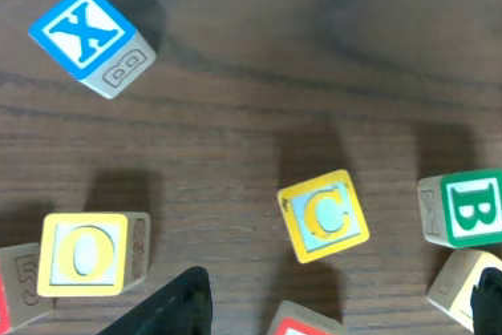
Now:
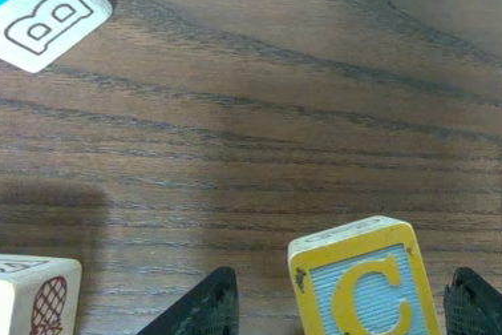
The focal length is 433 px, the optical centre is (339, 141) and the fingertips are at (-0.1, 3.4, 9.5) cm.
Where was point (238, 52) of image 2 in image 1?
[238, 77]
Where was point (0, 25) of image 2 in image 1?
[101, 73]
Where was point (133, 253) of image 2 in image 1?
[181, 207]
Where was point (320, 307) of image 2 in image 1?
[297, 219]
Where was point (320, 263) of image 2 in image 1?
[296, 194]
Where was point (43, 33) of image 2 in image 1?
[120, 75]
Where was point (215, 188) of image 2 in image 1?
[230, 164]
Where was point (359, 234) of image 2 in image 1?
[318, 179]
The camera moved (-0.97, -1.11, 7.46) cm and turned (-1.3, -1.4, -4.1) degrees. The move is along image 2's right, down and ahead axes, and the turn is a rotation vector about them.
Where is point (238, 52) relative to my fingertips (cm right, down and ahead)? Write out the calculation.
Same point in image 1: (238, 77)
Lens distortion: small
With the camera's turn undone = (238, 77) rotated by (1.3, 1.4, 4.1) degrees = (254, 61)
Disparity in x = 254 - 238 = 16 px
Pixels from centre = 254 - 339 = -85 px
Depth = (focal length · move right - pixels from centre · move ahead) / disparity = (433 · (-0.97) - (-85) · 7.46) / 16 = (-420.01 - (-634.1)) / 16 = 214.09 / 16 = 13.4 cm
Right of the camera = (x - centre x) · depth / focal length = (238 - 339) · 13.4 / 433 = -3.1 cm
Down from the camera = (y - centre y) · depth / focal length = (52 - 141) · 13.4 / 433 = -2.8 cm
From the fingertips = (right, down, depth) - fingertips = (-3.1, -2.8, 13.4) - (-0.1, 3.4, 9.5) = (-3.0, -6.2, 3.9) cm
Would closing now pinch that exact spot? no
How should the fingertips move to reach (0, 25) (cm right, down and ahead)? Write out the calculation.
Same point in image 1: (101, 73)
Lens distortion: small
With the camera's turn undone = (101, 73) rotated by (1.3, 1.4, 4.1) degrees = (119, 47)
Disparity in x = 119 - 0 = 119 px
Pixels from centre = 119 - 339 = -220 px
Depth = (focal length · move right - pixels from centre · move ahead) / disparity = (433 · (-0.97) - (-220) · 7.46) / 119 = (-420.01 - (-1641.2)) / 119 = 1221.19 / 119 = 10.3 cm
Right of the camera = (x - centre x) · depth / focal length = (0 - 339) · 10.3 / 433 = -8.1 cm
Down from the camera = (y - centre y) · depth / focal length = (25 - 141) · 10.3 / 433 = -2.8 cm
From the fingertips = (right, down, depth) - fingertips = (-8.1, -2.8, 10.3) - (-0.1, 3.4, 9.5) = (-8.0, -6.2, 0.8) cm
Would closing now pinch that exact spot? no
